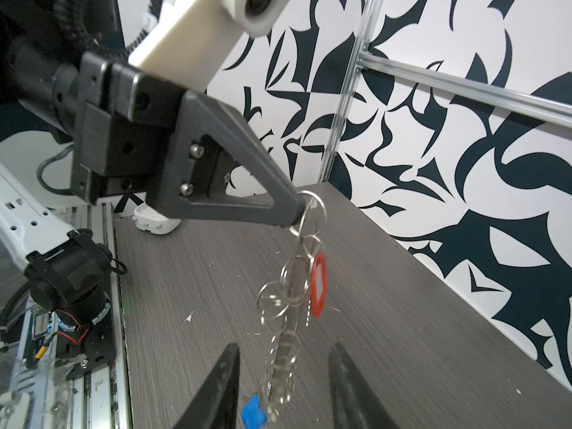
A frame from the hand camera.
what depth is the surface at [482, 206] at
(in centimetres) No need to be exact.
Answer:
Somewhere near 58 centimetres.
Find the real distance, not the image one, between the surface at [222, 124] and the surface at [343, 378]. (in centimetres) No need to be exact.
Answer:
I'd say 11 centimetres.
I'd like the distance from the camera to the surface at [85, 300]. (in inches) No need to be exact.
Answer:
I'd estimate 14 inches.
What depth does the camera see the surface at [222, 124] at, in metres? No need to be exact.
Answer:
About 0.12 metres from the camera.
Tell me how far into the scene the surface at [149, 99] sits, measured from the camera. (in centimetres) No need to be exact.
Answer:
Looks like 11 centimetres.
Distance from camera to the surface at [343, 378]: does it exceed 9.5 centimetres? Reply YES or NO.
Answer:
NO
